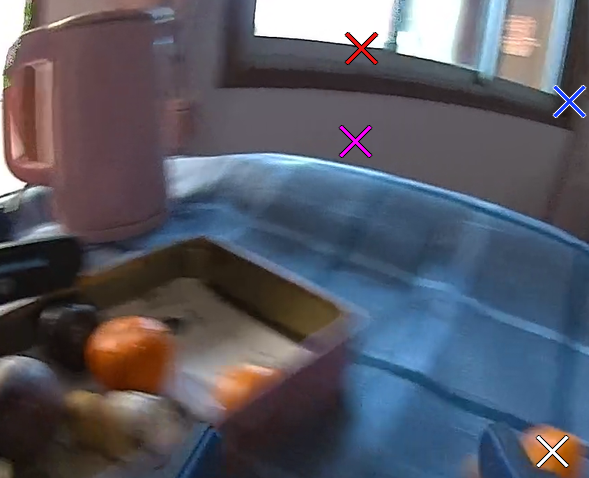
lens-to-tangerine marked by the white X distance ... 15.4 centimetres
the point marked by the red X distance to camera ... 134.7 centimetres
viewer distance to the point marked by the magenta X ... 141.0 centimetres
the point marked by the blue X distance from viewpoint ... 189.9 centimetres
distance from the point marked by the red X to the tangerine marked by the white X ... 141.6 centimetres
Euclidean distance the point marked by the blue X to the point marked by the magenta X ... 143.2 centimetres
